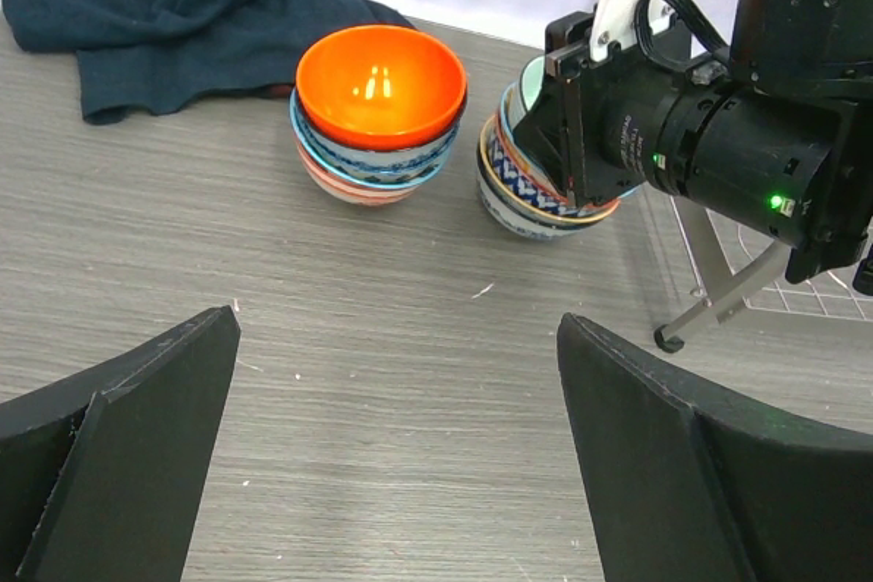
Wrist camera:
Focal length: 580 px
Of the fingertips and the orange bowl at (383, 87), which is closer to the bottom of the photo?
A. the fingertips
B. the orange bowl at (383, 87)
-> A
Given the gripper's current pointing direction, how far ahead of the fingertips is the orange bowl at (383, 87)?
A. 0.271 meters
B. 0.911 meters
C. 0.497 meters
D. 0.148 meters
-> A
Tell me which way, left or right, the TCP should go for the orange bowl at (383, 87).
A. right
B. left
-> B
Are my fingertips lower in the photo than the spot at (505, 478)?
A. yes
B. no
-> B
